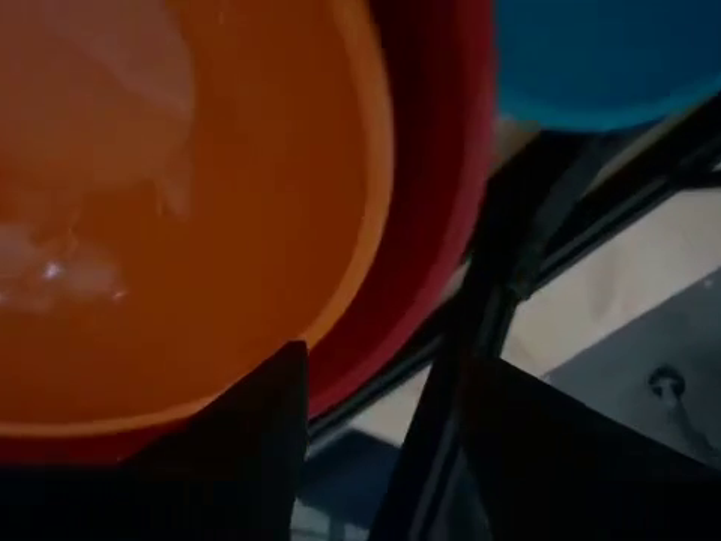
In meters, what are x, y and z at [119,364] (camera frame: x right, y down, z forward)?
(-0.090, 0.035, 0.176)

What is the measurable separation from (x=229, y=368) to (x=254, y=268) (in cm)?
3.8

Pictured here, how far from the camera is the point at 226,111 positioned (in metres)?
0.162

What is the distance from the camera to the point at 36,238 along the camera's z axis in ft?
0.567

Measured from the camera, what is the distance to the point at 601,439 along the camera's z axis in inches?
2.57

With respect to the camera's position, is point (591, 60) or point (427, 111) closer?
point (427, 111)

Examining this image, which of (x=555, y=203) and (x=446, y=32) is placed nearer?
(x=446, y=32)

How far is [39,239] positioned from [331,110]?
12.2 cm

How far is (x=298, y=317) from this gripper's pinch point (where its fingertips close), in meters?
0.062

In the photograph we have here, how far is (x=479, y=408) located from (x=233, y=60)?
124 mm

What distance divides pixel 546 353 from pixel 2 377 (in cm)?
33.2

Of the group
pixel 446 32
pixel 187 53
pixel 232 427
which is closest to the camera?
pixel 232 427

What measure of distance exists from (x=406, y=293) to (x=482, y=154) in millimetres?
50

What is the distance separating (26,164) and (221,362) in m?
0.102

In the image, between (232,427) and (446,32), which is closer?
(232,427)

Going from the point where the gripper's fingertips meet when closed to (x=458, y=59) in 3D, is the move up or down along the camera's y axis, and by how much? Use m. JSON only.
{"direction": "up", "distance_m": 0.067}

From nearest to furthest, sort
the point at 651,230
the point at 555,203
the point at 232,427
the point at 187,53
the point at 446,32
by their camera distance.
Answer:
the point at 232,427
the point at 446,32
the point at 187,53
the point at 555,203
the point at 651,230

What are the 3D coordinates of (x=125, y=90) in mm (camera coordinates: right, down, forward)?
(-82, -62, 164)

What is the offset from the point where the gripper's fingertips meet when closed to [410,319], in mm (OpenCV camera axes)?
(11, -3, 51)

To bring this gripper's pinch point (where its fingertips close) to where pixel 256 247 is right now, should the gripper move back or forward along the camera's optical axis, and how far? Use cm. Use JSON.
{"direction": "forward", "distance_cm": 6.0}

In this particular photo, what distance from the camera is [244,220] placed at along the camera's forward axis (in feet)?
0.559

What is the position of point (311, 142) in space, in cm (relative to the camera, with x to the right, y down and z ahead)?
(-1.5, -3.8, 14.4)

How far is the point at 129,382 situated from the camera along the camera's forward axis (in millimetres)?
175

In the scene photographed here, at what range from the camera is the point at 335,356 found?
0.570 feet

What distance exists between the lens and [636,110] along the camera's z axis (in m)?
0.173

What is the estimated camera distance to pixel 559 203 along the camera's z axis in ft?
0.732

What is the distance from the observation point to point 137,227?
18.0 cm
